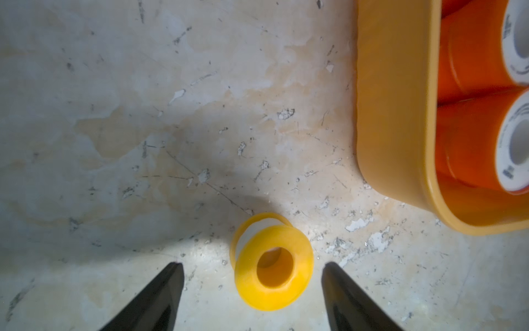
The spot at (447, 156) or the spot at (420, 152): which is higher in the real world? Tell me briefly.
The spot at (420, 152) is higher.
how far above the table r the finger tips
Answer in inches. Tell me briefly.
I'd estimate 1.9 inches.
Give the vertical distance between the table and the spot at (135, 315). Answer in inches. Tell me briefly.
It's 3.0 inches up.
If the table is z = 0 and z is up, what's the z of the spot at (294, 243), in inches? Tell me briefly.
It's 1.1 inches up.
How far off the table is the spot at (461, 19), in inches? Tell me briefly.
Its height is 1.4 inches.
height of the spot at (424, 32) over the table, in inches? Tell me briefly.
Its height is 2.5 inches.
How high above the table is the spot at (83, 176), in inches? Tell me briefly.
It's 0.0 inches up.
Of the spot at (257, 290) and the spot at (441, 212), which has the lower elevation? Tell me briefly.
The spot at (257, 290) is lower.
